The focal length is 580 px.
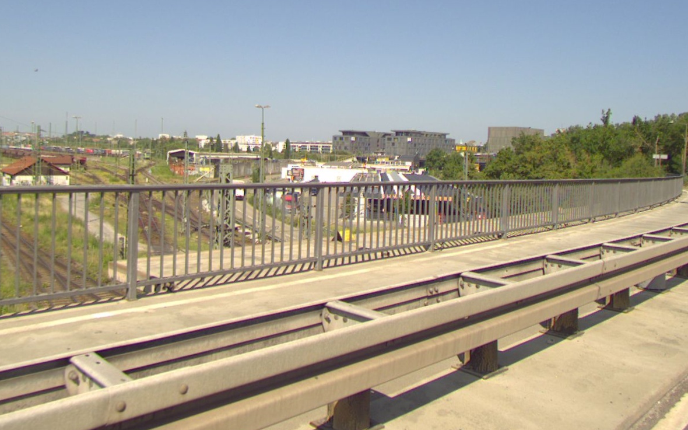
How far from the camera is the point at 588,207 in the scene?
1367cm

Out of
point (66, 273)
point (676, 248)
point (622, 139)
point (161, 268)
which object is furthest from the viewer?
point (622, 139)

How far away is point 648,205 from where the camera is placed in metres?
18.4

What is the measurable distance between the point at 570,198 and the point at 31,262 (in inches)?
1810

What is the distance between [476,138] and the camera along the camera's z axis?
113 ft

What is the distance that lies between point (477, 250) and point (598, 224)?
5776mm

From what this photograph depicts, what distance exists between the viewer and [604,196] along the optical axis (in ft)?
47.8

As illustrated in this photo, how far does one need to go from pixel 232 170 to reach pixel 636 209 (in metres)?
13.9

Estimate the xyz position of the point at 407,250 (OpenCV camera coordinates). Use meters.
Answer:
(0.86, 0.46, 8.33)

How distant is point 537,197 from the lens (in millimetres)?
11319

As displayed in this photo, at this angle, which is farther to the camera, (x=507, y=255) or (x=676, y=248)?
(x=507, y=255)

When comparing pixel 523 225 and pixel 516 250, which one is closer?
pixel 516 250

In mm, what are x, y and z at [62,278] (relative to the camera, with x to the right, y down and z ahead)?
(-20959, 4554, 41589)

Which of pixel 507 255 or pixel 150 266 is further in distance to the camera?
pixel 150 266

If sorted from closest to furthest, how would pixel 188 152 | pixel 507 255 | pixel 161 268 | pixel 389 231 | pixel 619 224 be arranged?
pixel 507 255 → pixel 389 231 → pixel 619 224 → pixel 161 268 → pixel 188 152

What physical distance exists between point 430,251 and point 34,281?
3995cm

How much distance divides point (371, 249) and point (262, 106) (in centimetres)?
3210

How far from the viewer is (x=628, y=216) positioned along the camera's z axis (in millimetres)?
15568

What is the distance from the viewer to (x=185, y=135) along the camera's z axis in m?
62.3

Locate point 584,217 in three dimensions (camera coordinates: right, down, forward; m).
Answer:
(5.21, 0.01, 13.39)

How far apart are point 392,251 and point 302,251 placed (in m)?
1.26

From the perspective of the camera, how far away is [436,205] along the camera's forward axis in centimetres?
847

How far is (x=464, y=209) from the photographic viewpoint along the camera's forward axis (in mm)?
9136
